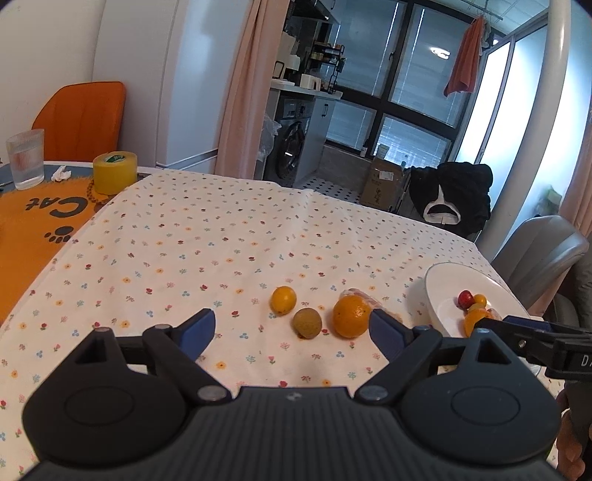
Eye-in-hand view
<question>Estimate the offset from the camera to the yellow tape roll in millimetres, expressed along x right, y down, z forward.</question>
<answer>(-279, -121, 350)</answer>
